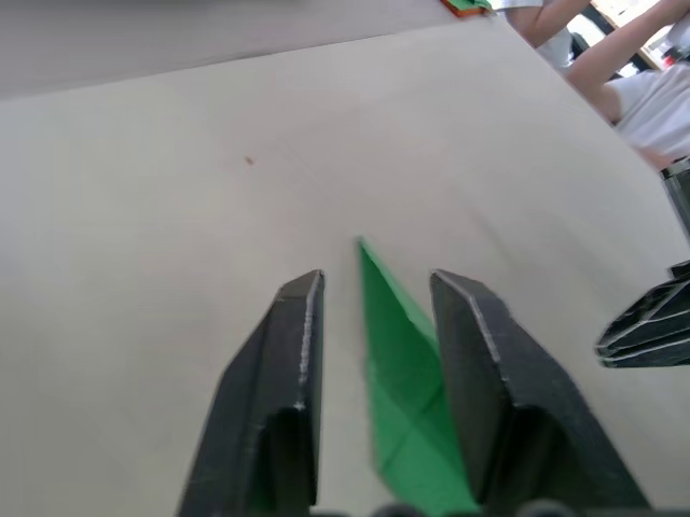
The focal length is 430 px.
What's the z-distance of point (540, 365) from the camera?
6.5 centimetres.
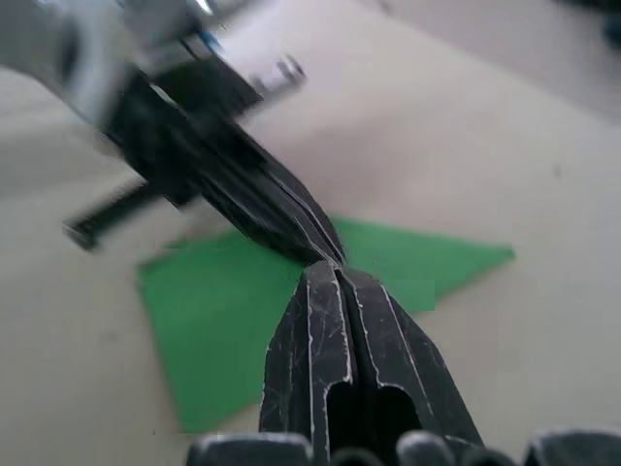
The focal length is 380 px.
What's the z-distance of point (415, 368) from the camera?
6.2 centimetres.
